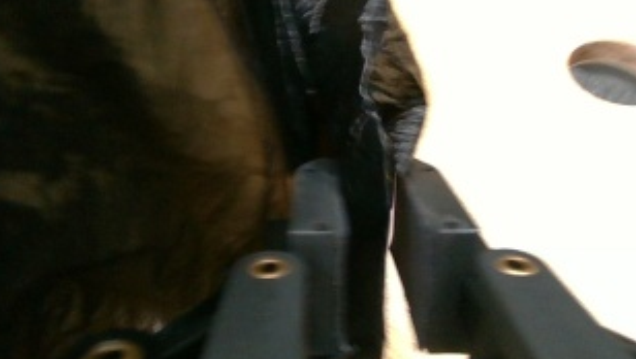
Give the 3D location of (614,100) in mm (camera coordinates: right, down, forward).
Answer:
(149, -40, 220)

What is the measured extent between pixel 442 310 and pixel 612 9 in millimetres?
261

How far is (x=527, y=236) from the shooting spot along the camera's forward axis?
188mm

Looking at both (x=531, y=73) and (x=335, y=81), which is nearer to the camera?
(x=335, y=81)

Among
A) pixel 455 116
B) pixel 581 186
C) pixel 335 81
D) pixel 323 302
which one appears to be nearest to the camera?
pixel 323 302

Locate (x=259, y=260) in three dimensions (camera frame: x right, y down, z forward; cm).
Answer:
(-0.9, 1.2, 7.0)

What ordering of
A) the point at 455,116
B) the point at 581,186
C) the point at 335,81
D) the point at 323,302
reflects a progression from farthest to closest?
the point at 455,116 → the point at 581,186 → the point at 335,81 → the point at 323,302

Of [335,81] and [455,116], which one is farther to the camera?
[455,116]

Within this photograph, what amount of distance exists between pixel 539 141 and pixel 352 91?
6.04 inches

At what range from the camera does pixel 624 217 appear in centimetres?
18.5

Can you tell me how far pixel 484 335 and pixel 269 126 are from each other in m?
0.08

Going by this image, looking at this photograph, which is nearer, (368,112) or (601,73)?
(368,112)

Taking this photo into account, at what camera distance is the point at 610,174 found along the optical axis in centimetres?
19.7

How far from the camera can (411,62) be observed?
99mm

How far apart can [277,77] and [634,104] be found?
19.4cm

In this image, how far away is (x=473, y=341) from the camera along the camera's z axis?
73mm

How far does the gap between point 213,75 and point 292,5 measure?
29mm

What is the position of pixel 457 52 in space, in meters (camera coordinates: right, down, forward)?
(0.079, -0.072, 0.251)

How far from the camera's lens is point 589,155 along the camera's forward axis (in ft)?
0.67

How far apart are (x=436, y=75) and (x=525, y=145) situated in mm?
62

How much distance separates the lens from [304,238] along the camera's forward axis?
0.247ft

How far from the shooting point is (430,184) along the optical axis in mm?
89

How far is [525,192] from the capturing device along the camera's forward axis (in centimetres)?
19.8
